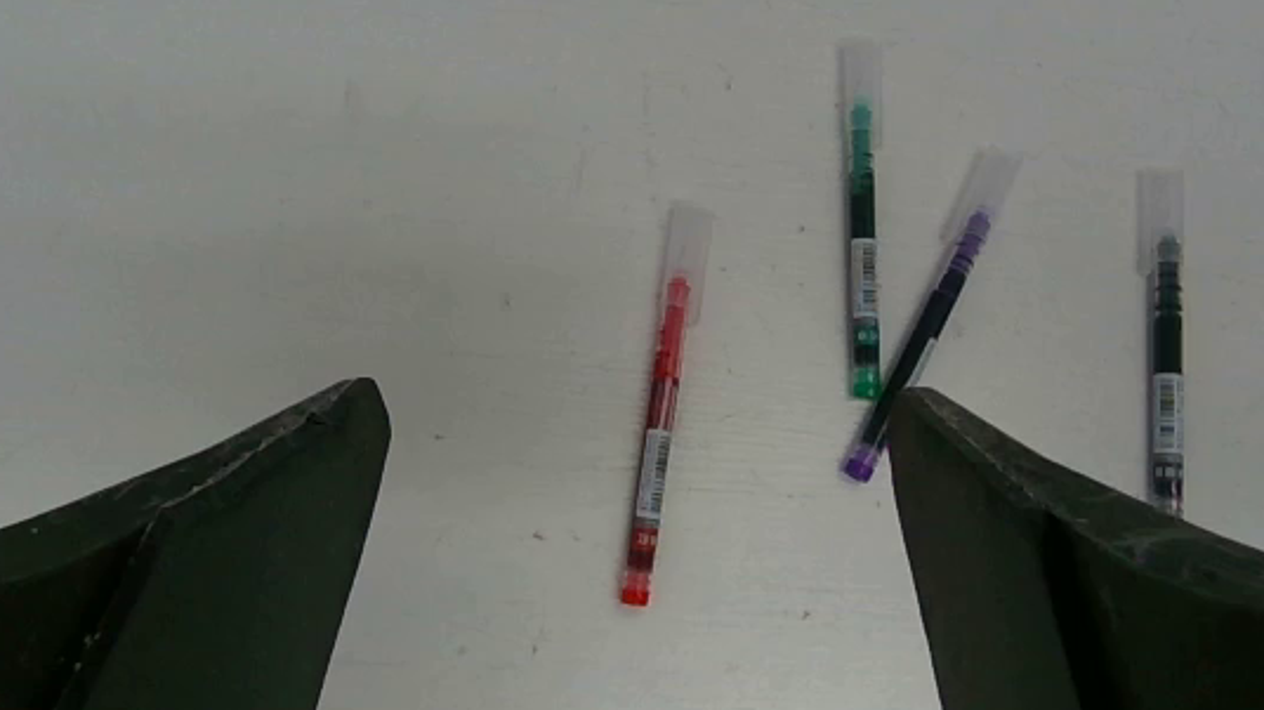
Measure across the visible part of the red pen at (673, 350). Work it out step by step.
Actual size ≈ 14.1 cm
Edge pixels: (640, 604), (692, 206)
Size in pixels = √((692 - 640)² + (604 - 206)²) = 401 px
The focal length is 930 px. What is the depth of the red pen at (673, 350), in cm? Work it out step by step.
Distance = focal length × actual size / size in pixels = 930 × 14.1 / 401 = 32.7 cm
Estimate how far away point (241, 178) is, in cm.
32.8
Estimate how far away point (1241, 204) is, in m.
0.37
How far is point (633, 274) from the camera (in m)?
0.34
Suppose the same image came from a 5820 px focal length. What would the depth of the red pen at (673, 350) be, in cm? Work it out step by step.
Distance = focal length × actual size / size in pixels = 5820 × 14.1 / 401 = 204.6 cm
